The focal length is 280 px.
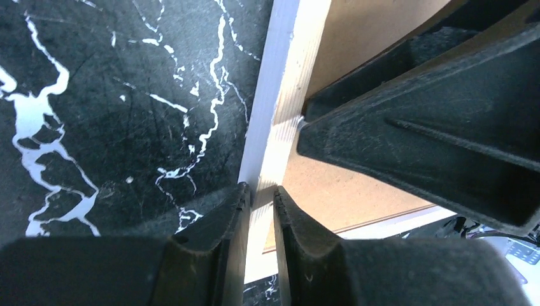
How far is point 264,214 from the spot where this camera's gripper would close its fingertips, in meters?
0.02

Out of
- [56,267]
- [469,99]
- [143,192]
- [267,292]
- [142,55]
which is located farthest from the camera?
[267,292]

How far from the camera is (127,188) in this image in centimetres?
12.9

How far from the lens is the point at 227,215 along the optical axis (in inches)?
3.82

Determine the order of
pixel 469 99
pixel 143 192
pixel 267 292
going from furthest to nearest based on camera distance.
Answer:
1. pixel 267 292
2. pixel 143 192
3. pixel 469 99

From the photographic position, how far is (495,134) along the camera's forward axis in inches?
3.39

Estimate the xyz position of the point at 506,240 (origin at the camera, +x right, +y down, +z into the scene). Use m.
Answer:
(0.469, 0.163, 0.527)

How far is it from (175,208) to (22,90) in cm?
8.2

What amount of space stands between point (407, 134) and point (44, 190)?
0.14m

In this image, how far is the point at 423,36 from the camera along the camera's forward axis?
113mm

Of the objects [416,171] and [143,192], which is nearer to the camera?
[416,171]

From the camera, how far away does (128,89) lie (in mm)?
110

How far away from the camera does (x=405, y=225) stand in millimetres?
261

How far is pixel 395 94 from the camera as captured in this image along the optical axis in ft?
0.29

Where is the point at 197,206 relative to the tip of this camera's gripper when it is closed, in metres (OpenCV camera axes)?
(-0.036, 0.011, 0.005)

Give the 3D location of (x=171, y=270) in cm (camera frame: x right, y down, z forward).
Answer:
(-1.3, 1.6, 3.8)

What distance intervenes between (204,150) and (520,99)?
0.12 m

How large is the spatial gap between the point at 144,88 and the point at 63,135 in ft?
0.12

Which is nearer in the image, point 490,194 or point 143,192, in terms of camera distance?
point 490,194

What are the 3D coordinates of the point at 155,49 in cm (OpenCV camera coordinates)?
(-4.3, -4.2, 10.7)

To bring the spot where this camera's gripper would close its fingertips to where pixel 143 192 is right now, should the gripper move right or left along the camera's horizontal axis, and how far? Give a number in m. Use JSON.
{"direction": "left", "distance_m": 0.057}

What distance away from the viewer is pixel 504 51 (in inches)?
2.78

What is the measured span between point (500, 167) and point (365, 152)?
0.04 meters

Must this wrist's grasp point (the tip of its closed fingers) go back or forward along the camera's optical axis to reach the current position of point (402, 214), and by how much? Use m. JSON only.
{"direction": "forward", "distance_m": 0.111}

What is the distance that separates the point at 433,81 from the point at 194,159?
0.11 metres

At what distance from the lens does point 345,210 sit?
211 mm

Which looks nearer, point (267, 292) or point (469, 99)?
point (469, 99)
